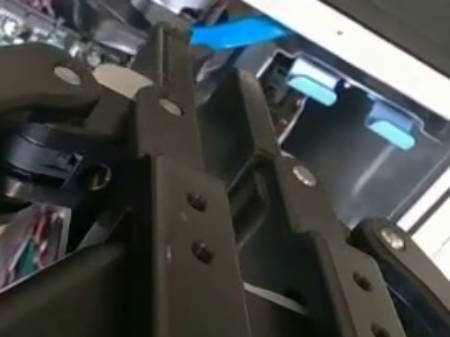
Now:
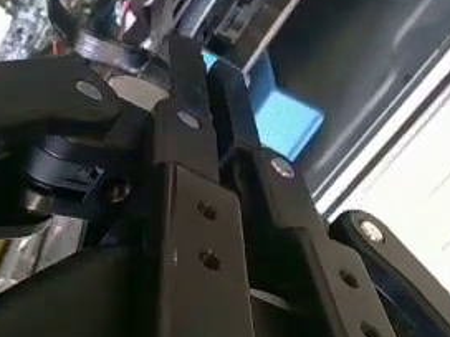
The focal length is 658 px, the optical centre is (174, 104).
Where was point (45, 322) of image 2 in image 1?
on the gripper
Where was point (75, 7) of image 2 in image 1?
hidden
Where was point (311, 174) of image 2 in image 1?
hidden
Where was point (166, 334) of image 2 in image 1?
on the gripper
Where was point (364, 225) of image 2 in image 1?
on the gripper
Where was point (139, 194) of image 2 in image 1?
on the gripper
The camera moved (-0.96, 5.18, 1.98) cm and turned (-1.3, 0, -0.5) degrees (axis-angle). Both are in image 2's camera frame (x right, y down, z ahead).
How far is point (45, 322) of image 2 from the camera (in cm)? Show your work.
Match in image 1: it moves with the camera, so can't triangulate
Depth ≈ 7.3 cm
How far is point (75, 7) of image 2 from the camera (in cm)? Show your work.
Match in image 1: hidden, so can't triangulate
Depth ≈ 33.3 cm
